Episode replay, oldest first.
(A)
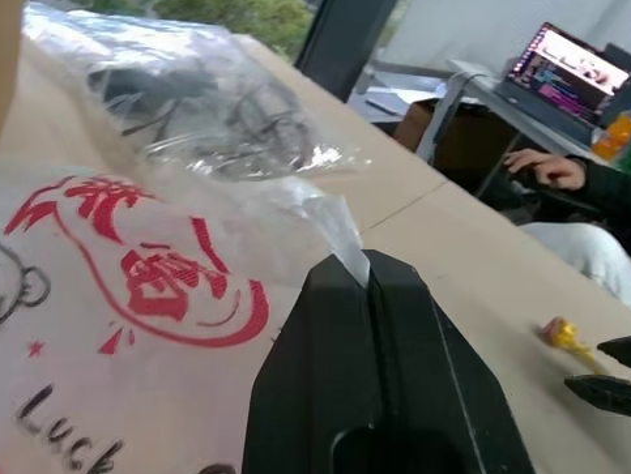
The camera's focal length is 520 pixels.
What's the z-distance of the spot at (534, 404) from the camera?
Approx. 375 millimeters.
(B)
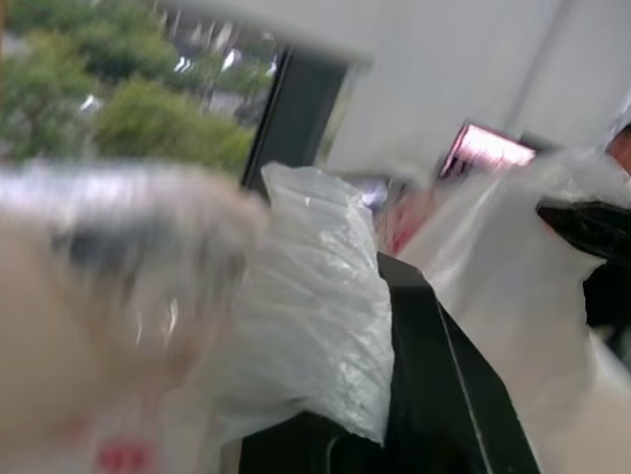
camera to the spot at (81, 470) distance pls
Approx. 273 millimeters.
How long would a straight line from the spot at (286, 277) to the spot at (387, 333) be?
Approx. 15 millimeters.
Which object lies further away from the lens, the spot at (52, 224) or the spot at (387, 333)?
The spot at (52, 224).
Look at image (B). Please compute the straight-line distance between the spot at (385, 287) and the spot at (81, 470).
Approx. 272 millimeters.
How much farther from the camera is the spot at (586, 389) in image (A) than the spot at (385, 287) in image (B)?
313 millimeters.
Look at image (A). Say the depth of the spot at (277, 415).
Approx. 61 millimeters.
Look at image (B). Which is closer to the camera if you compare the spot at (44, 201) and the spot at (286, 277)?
The spot at (286, 277).
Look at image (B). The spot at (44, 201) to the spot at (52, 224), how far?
Approx. 36 millimeters.
